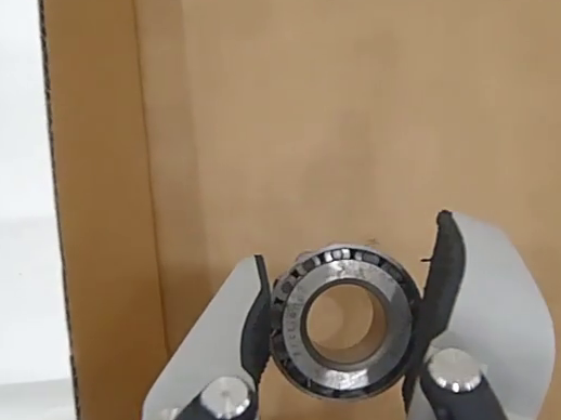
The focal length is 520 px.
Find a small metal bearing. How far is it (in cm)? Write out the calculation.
Location: (365, 368)
Edges: (341, 399), (348, 244)
Size in the image = sqrt((348 - 341)^2 + (399 - 244)^2) = 155 px
Physical size ≈ 3.5 cm
Depth = focal length * physical size / size in the image = 520 * 3.5 / 155 = 11.7 cm
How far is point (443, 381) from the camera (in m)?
0.08
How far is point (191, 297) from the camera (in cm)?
18.1
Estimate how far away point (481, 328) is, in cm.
9.4
